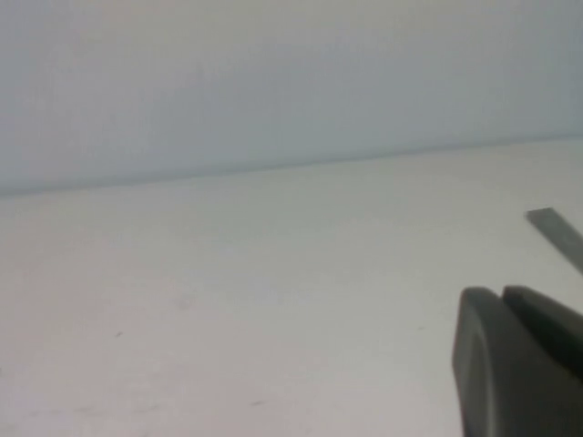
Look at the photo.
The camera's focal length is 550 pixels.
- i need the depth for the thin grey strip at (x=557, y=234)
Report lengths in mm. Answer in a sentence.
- The thin grey strip at (x=557, y=234) has a depth from the camera of 563 millimeters.
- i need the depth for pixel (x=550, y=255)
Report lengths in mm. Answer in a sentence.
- Pixel (x=550, y=255) has a depth from the camera of 535 millimeters.
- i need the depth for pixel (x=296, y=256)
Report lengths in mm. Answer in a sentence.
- Pixel (x=296, y=256) has a depth from the camera of 588 millimeters.
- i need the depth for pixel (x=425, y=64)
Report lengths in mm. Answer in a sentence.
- Pixel (x=425, y=64) has a depth from the camera of 672 millimeters.
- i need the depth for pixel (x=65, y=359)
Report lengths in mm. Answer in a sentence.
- Pixel (x=65, y=359) has a depth from the camera of 497 millimeters.
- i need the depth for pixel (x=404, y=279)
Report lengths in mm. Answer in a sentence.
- Pixel (x=404, y=279) has a depth from the camera of 534 millimeters.
